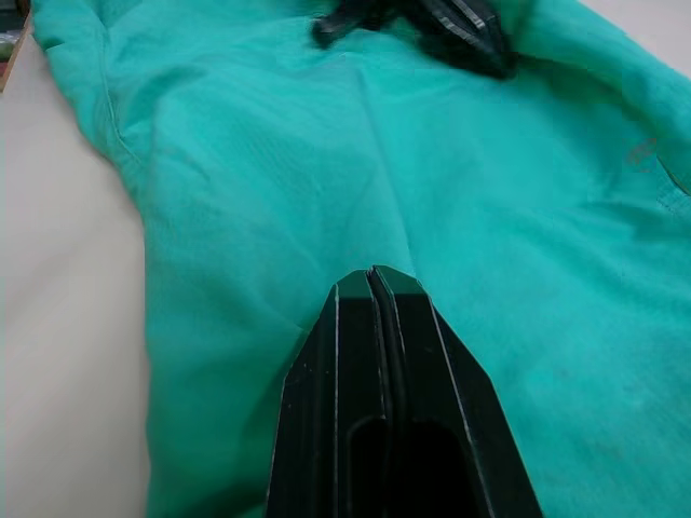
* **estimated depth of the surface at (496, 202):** 5.0 in
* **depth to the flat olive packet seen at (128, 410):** not in view
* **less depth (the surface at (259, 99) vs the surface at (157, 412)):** the surface at (157, 412)
